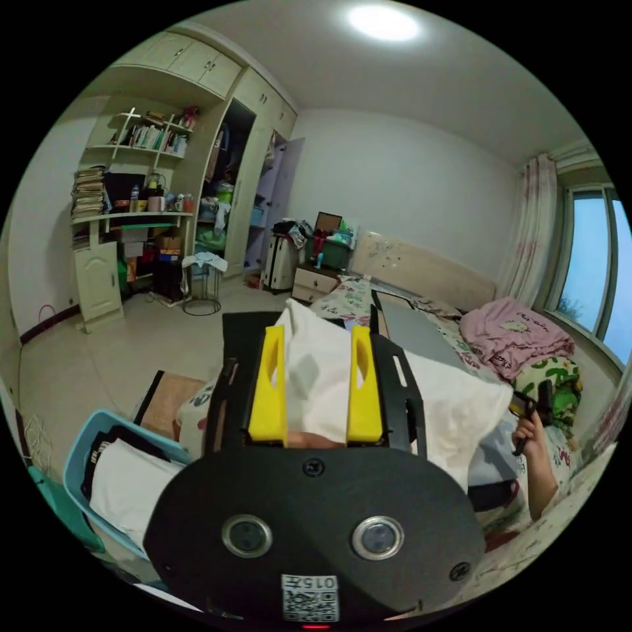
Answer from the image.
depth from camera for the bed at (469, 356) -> ~110.4 cm.
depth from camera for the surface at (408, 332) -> ~121.5 cm.
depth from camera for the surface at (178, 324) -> ~166.2 cm.
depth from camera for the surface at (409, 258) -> ~252.1 cm.
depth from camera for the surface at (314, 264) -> ~259.0 cm.
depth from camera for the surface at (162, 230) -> ~167.0 cm.
